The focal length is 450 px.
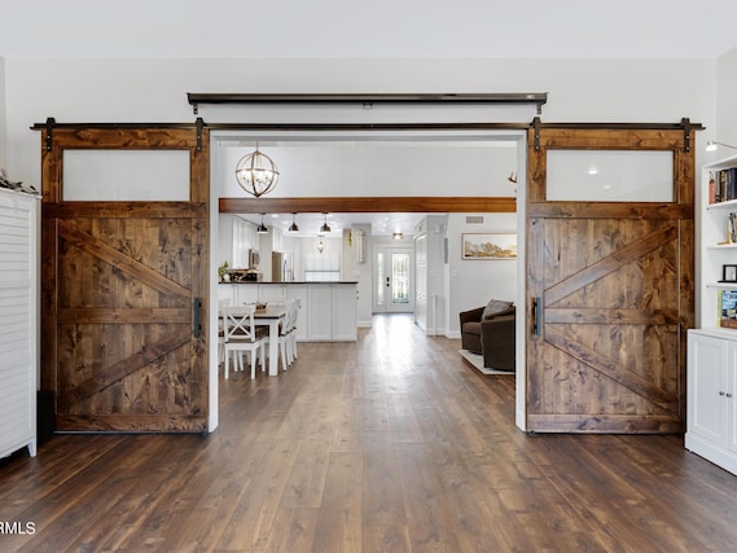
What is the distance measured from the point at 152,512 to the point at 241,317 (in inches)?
127

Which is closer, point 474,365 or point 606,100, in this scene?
point 606,100

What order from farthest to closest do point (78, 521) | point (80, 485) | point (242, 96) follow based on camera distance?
1. point (242, 96)
2. point (80, 485)
3. point (78, 521)

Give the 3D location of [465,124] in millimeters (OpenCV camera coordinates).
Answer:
(764, -1196, 3586)

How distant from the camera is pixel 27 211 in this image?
3010 millimetres

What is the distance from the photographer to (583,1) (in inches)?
115

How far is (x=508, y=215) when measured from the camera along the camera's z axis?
858 cm

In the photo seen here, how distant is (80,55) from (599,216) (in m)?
4.27

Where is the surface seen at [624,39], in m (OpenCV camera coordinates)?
(1.89, -1.75, 3.37)

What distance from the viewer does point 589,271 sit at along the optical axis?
141 inches

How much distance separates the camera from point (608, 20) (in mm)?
3121

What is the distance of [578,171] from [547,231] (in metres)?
0.54

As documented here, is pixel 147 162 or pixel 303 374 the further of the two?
pixel 303 374

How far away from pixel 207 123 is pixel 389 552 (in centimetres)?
319

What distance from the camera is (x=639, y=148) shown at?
3.60 metres

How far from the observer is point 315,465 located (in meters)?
2.93

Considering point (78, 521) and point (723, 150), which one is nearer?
point (78, 521)

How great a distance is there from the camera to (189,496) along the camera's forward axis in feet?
8.24

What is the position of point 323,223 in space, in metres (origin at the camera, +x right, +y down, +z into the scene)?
(-1.12, -1.30, 11.06)

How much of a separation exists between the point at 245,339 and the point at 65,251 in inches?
90.2

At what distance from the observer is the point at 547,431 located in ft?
11.7

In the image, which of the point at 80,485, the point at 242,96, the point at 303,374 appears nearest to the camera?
the point at 80,485

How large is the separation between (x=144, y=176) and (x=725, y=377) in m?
4.37
